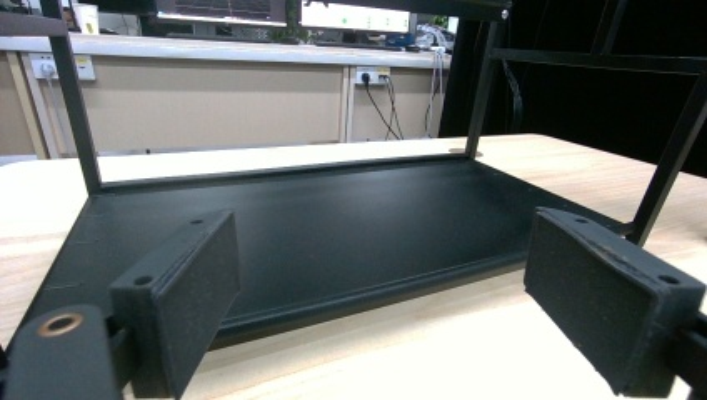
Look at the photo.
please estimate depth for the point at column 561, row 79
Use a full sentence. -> The distance from the camera to the point at column 561, row 79 comes out to 121 centimeters.
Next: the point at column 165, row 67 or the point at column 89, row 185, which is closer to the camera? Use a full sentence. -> The nearer to the camera, of the point at column 165, row 67 and the point at column 89, row 185, is the point at column 89, row 185.
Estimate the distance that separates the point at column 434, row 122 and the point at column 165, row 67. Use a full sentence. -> The 3D distance between the point at column 434, row 122 and the point at column 165, row 67 comes to 122 centimeters.
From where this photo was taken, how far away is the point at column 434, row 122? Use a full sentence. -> The point at column 434, row 122 is at a depth of 184 centimeters.
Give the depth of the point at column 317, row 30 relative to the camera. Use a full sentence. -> From the lens, the point at column 317, row 30 is about 182 centimeters away.
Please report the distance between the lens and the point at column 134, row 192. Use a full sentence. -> From the viewpoint of this photo, the point at column 134, row 192 is 27 centimeters away.
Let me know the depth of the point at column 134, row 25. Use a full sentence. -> The picture puts the point at column 134, row 25 at a depth of 163 centimeters.
